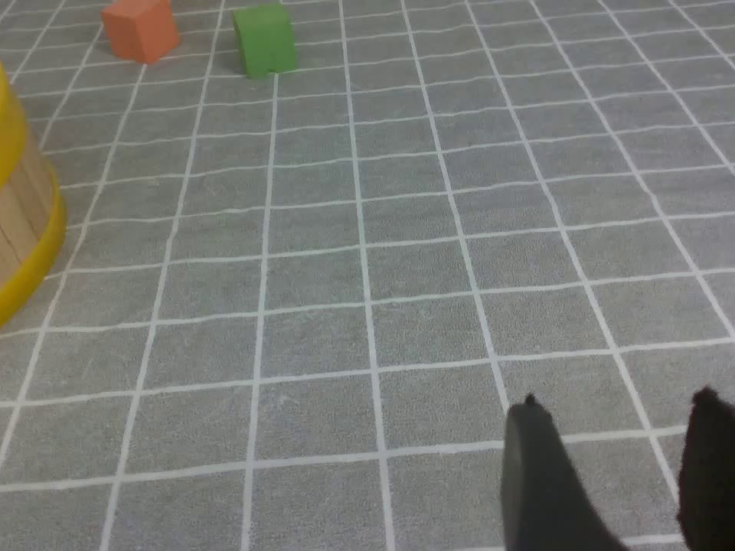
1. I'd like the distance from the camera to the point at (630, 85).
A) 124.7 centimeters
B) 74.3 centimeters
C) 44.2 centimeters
C)
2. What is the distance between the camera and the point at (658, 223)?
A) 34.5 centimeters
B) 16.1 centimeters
A)
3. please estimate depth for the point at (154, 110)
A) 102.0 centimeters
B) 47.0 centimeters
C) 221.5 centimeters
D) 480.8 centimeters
B)
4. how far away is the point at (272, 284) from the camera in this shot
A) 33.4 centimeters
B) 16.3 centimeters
A)
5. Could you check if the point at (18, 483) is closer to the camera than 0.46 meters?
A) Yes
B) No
A)
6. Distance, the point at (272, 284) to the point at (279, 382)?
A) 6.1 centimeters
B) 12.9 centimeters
A)
